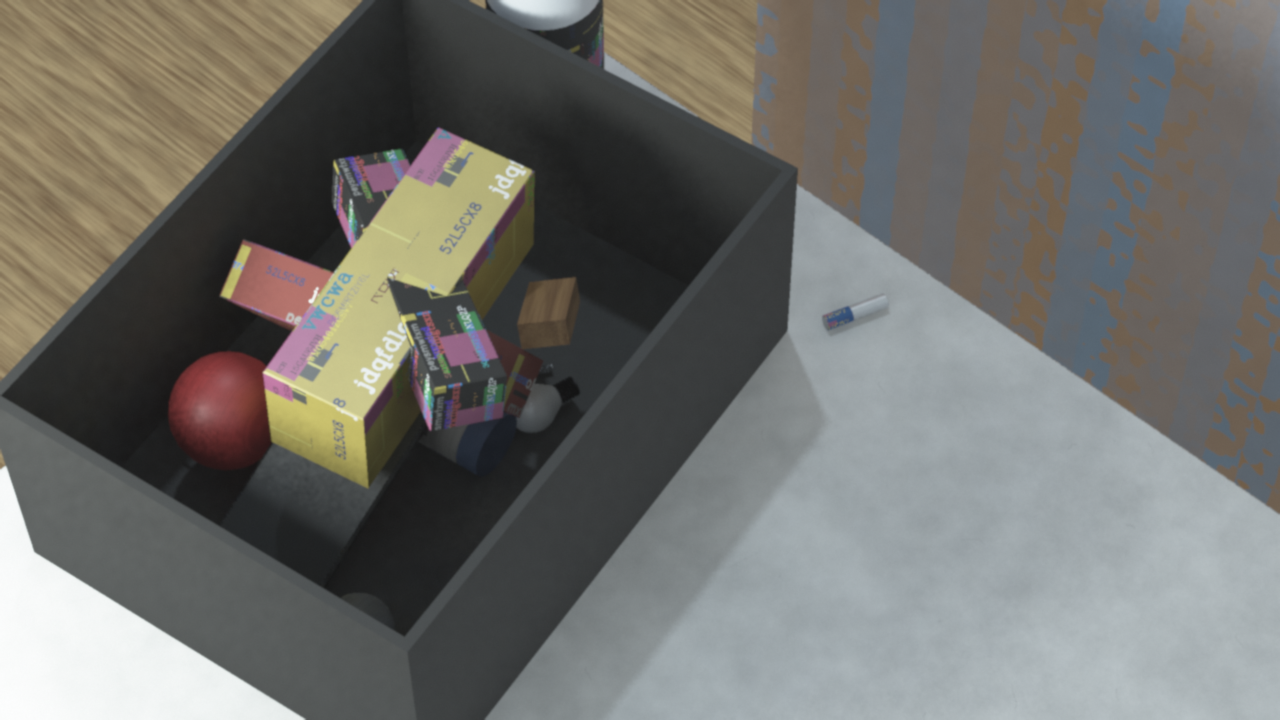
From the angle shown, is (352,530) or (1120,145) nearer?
(352,530)

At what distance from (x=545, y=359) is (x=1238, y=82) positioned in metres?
0.513

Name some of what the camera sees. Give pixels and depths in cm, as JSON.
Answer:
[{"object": "box", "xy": [355, 318], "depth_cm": 174.9}, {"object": "battery", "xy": [855, 311], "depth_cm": 194.6}]

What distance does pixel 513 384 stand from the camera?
181.2cm

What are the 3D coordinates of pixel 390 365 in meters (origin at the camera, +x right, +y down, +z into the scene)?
(-0.144, 0.003, 1.732)

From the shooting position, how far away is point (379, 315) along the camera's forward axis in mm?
1751

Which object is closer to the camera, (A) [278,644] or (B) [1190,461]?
(A) [278,644]

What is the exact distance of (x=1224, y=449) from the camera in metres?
2.328

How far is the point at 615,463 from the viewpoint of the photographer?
1774mm

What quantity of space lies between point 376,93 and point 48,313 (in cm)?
110.2

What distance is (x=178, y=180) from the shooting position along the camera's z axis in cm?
305.9

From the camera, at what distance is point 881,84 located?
2.335 meters

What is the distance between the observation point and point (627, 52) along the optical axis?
3155mm

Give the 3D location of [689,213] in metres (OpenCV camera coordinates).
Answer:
(0.031, -0.093, 1.903)

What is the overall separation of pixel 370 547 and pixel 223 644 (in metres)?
0.122

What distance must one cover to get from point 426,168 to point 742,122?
4.327 ft

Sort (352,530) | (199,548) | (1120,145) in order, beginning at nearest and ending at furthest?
1. (199,548)
2. (352,530)
3. (1120,145)

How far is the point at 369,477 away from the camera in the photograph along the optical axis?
1.770m
